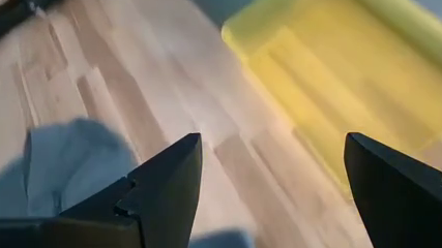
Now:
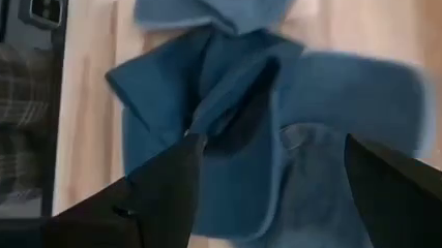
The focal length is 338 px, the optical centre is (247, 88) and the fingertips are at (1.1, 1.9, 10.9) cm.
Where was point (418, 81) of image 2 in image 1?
[243, 240]
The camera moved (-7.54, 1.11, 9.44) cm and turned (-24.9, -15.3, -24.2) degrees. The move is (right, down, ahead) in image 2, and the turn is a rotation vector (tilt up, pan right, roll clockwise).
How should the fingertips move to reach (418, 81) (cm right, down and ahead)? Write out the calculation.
In image 1: (243, 240)
Lens distortion: small
Corrected for the turn = (243, 240) rotated by (24.9, 15.3, 24.2) degrees = (302, 93)
Disparity in x = 302 - 418 = -116 px
Pixels from centre = 302 - 247 = 55 px
Depth = (focal length * move right - pixels from centre * move ahead) / disparity = (338 * (-7.54) - 55 * 9.44) / (-116) = (-2548.52 - 519.2) / (-116) = -3067.72 / (-116) = 26.4 cm
Right of the camera = (x - centre x) * depth / focal length = (418 - 247) * 26.4 / 338 = 13.4 cm
Down from the camera = (y - centre y) * depth / focal length = (81 - 88) * 26.4 / 338 = -0.5 cm
Offset = (right, down, depth) - fingertips = (13.4, -0.5, 26.4) - (1.1, 1.9, 10.9) = (12.3, -2.4, 15.5) cm
Between the fingers? no
